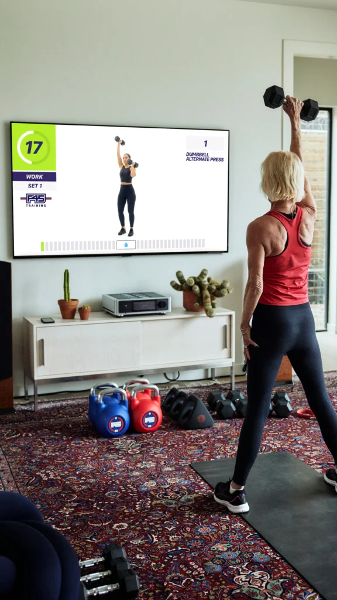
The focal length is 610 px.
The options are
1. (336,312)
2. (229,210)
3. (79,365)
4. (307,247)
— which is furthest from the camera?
(336,312)

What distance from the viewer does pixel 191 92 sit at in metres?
4.57

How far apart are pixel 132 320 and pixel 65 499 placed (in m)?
1.60

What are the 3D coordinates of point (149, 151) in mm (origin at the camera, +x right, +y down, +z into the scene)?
(-138, -1080, 4449)

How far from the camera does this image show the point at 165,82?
4492mm

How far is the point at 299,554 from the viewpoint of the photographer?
2.21 metres

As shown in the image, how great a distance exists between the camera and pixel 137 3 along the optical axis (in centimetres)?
435

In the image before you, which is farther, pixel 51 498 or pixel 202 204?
pixel 202 204

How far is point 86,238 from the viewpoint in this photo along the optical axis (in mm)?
4344

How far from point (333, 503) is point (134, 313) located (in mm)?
1954

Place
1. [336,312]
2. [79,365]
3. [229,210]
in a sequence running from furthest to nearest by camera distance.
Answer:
[336,312], [229,210], [79,365]

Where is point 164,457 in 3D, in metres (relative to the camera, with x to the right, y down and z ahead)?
(-0.02, 0.83, 3.21)

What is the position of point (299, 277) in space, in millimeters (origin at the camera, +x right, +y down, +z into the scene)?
(537, -92, 2500)

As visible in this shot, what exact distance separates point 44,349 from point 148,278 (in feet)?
3.48

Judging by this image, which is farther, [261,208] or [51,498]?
[261,208]

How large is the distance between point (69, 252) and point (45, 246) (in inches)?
7.0

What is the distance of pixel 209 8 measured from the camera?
457 centimetres

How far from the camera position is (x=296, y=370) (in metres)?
2.56

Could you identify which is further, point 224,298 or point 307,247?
point 224,298

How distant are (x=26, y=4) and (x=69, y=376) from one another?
248 centimetres

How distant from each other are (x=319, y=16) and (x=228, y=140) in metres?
1.34

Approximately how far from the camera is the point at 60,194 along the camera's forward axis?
4.24m

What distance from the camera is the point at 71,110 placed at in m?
4.25
